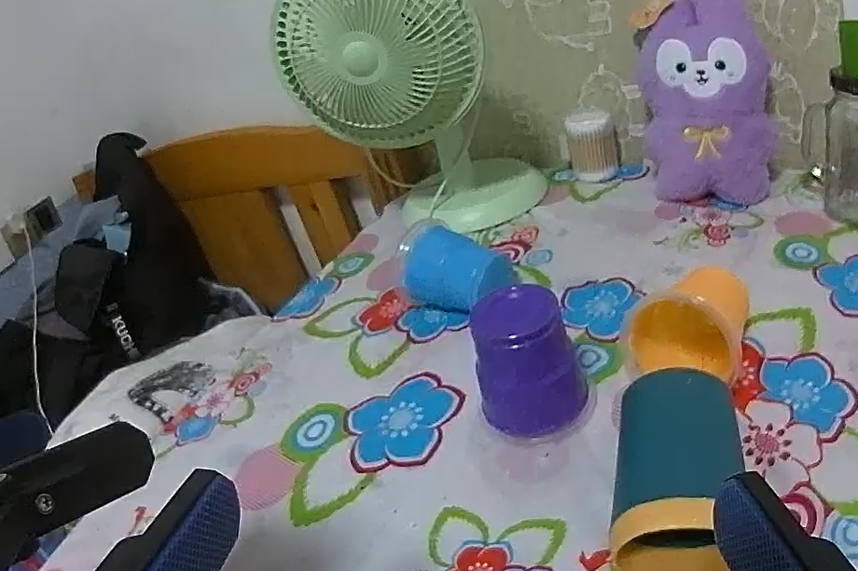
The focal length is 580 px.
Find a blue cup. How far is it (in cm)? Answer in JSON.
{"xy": [454, 267], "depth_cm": 45.6}
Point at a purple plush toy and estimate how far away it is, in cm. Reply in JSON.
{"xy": [709, 95], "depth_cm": 48.9}
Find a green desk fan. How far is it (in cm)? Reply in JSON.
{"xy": [387, 67], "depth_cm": 48.4}
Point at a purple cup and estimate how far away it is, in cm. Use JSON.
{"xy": [527, 365], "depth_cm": 32.1}
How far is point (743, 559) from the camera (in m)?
0.093
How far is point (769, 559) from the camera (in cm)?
8.4
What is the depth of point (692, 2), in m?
0.501
